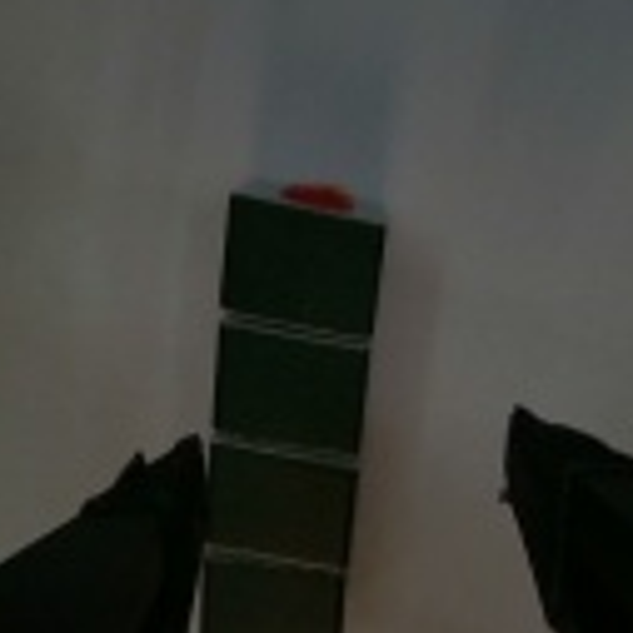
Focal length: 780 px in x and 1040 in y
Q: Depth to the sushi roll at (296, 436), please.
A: 7.0in
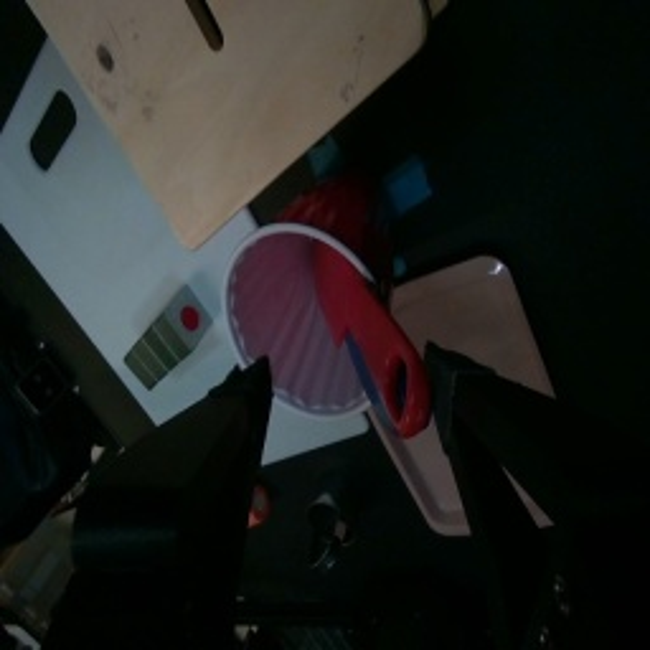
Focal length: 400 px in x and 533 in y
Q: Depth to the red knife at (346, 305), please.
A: 7.9in
